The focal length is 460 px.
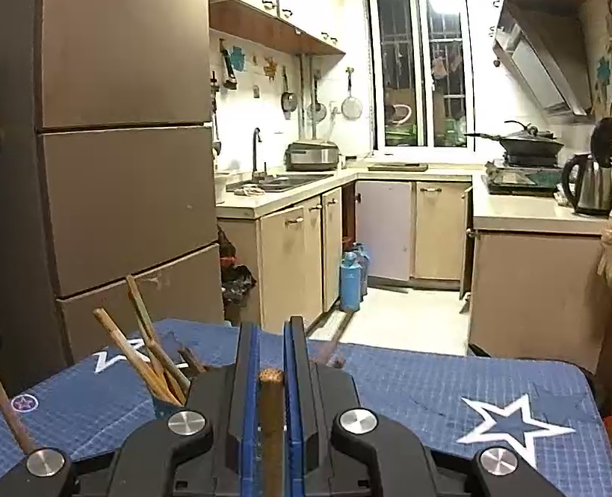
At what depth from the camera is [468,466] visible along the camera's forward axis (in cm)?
7.4

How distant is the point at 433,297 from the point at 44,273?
250.4cm

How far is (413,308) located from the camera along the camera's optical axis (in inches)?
109.05

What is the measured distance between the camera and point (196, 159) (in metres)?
1.216

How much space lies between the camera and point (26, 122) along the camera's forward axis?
80.2cm

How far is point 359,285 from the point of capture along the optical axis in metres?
2.826

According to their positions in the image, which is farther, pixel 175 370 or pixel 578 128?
pixel 578 128

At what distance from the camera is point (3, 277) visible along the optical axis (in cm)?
97.0

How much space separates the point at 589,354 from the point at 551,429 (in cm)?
118.0

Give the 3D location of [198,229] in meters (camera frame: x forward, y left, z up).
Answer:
(1.250, 0.297, 0.052)

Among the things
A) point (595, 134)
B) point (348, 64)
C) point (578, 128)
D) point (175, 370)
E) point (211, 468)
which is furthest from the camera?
point (348, 64)

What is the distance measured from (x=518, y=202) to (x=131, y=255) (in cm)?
143.6

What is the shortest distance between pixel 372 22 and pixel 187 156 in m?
2.669

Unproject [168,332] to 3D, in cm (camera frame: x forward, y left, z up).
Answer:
(81.9, 25.2, -16.0)

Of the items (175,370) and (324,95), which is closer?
(175,370)

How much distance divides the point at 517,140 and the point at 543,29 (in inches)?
20.79

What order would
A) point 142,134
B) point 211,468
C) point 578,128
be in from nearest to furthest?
point 211,468, point 142,134, point 578,128

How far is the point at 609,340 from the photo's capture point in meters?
1.311

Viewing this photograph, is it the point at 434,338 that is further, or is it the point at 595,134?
the point at 434,338

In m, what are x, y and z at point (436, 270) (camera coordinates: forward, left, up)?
(2.989, -0.866, -0.152)

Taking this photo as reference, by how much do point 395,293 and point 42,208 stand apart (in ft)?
8.293

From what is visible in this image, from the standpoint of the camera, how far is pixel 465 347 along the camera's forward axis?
221.2cm

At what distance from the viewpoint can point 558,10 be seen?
1.688m
